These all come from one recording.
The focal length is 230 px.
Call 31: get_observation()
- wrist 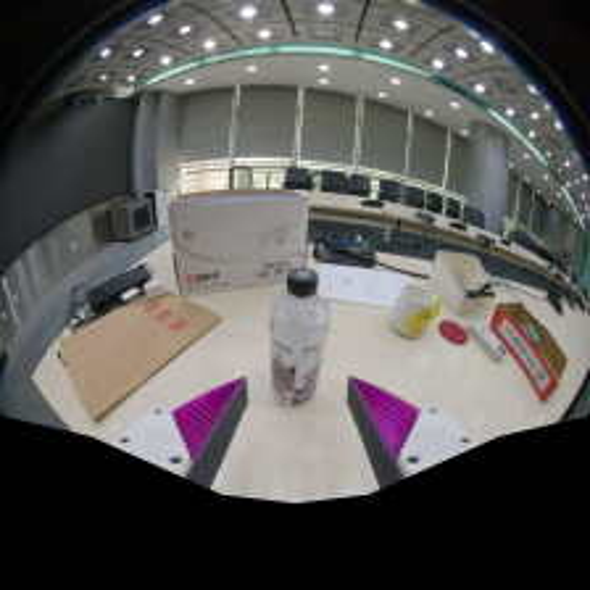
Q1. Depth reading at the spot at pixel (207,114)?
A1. 358.5 cm

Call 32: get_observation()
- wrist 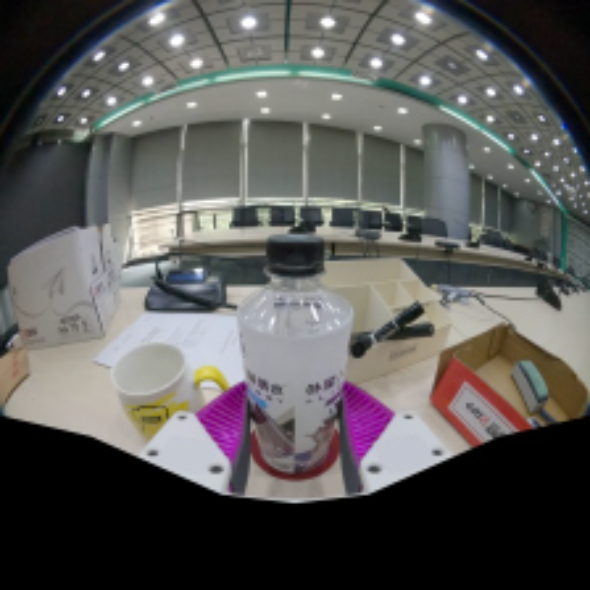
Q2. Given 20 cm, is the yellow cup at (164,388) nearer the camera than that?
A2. yes

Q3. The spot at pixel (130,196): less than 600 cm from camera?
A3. yes

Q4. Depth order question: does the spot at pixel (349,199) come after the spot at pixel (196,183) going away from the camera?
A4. yes

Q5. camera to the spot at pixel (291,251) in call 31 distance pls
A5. 54.1 cm

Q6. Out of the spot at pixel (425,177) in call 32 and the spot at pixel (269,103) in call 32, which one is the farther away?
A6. the spot at pixel (425,177) in call 32

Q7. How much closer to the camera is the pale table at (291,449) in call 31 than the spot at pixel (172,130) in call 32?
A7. 330.5 cm

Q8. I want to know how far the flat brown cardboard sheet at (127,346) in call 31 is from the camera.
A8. 34.1 cm

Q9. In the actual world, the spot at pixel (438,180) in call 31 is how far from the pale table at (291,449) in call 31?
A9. 666.5 cm

